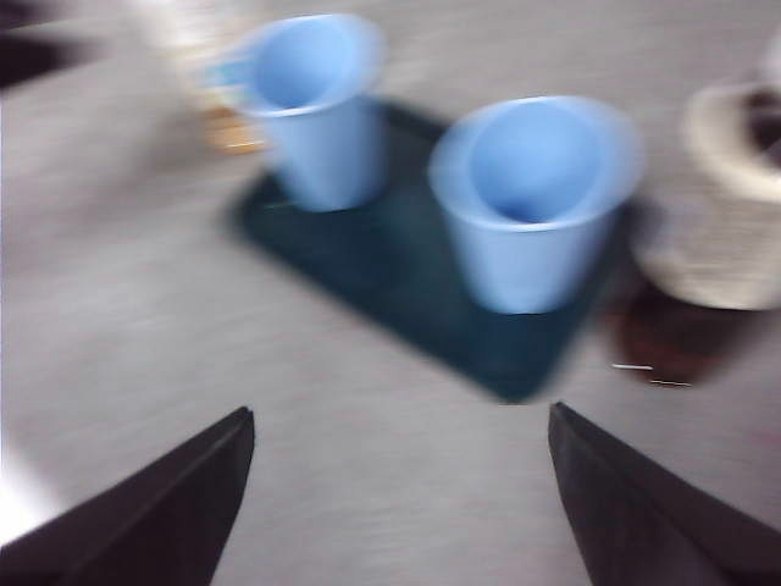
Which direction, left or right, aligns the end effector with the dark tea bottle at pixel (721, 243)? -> Right
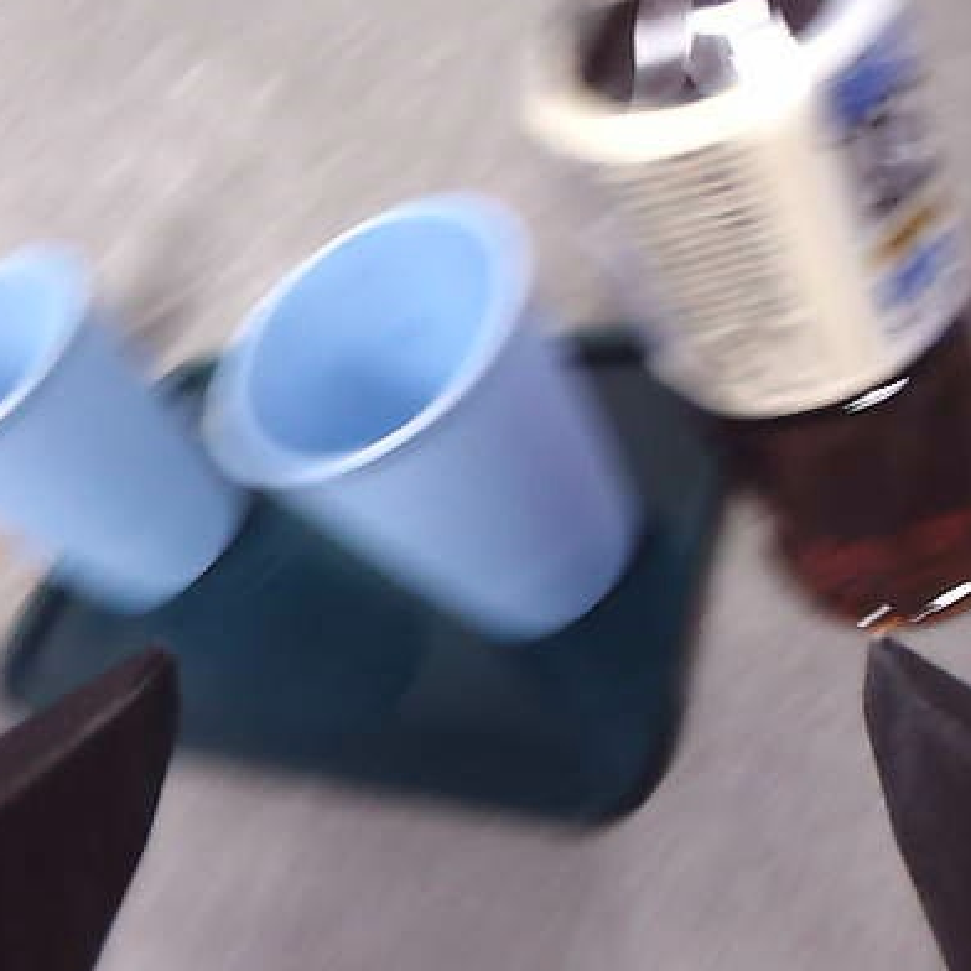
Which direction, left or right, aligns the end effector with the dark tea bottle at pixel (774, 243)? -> Right
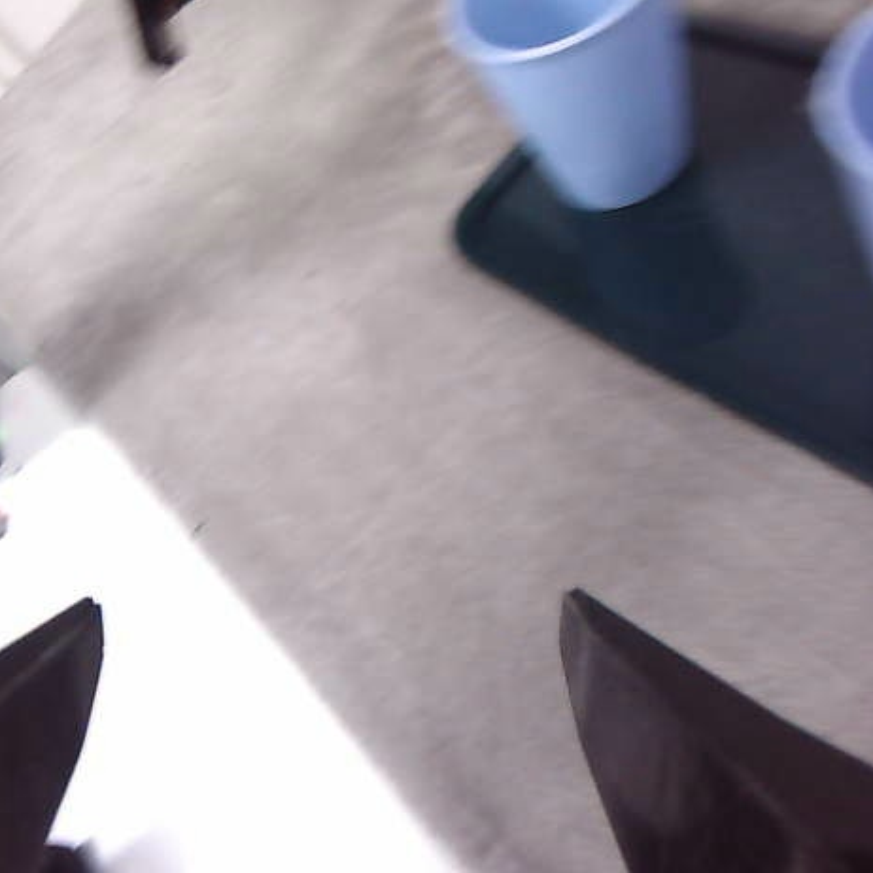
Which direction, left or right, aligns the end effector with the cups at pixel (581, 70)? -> Right
